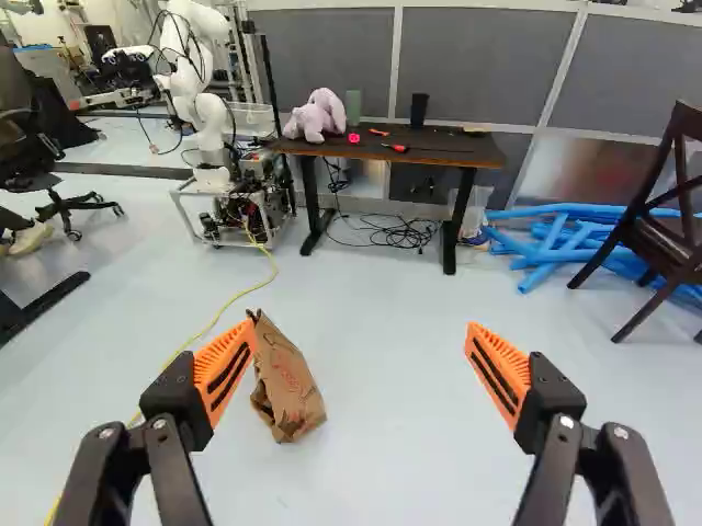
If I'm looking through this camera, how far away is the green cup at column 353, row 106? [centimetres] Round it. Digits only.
152
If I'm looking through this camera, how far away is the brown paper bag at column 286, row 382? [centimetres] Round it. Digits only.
80
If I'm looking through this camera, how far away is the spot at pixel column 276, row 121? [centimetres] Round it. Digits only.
149
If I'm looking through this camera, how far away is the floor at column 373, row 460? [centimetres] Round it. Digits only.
84
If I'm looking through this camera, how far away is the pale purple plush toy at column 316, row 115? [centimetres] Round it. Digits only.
124
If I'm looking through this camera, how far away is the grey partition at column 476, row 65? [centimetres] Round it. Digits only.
139
